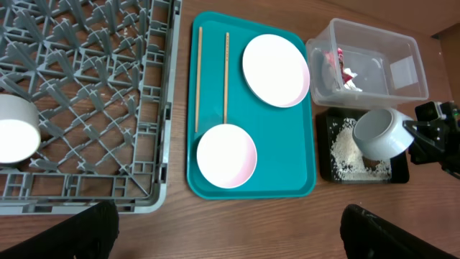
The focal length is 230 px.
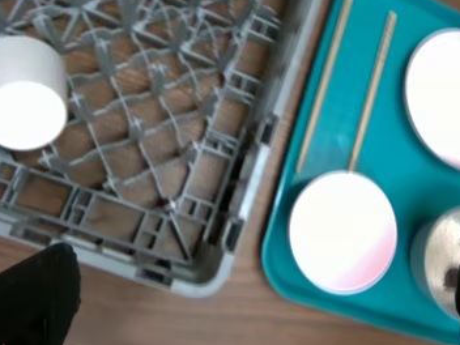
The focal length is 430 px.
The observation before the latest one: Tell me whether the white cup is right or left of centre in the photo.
right
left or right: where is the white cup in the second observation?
left
